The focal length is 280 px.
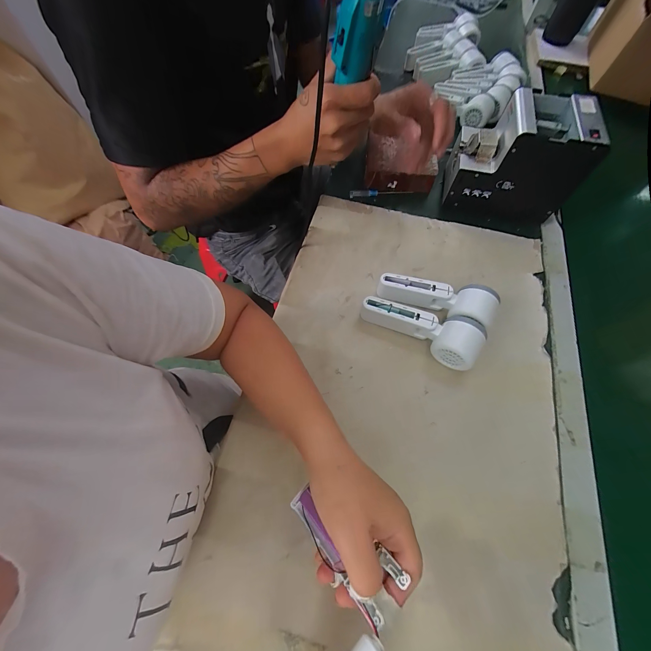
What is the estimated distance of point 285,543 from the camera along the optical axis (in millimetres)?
303

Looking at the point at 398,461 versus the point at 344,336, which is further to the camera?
the point at 344,336

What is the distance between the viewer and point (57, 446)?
152 millimetres

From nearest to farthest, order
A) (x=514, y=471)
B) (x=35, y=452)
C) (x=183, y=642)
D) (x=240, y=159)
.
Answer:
(x=35, y=452)
(x=183, y=642)
(x=514, y=471)
(x=240, y=159)

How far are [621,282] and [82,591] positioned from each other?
3.681 ft

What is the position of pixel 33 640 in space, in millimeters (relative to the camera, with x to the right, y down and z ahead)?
(-157, 170, 150)

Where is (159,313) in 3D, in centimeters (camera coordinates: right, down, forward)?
(-12.9, -0.9, 21.7)

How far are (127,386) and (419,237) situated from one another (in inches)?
18.64

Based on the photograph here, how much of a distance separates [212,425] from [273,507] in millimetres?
130

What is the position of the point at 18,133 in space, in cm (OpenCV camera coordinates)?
(-87.1, -54.5, 79.1)

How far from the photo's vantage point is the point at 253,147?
37.4 cm

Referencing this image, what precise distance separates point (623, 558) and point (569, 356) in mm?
431

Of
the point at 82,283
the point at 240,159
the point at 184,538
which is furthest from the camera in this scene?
the point at 240,159

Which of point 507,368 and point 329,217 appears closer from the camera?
point 507,368

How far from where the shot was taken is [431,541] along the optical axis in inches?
12.06

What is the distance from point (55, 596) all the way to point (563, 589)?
0.439 m

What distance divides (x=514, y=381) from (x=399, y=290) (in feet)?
0.658

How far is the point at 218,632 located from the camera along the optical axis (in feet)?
0.883

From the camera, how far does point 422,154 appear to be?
1.422 ft

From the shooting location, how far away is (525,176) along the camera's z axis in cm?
43.6

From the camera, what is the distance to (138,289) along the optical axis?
202 millimetres

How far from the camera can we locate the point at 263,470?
33.1 centimetres

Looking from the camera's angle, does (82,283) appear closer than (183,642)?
Yes
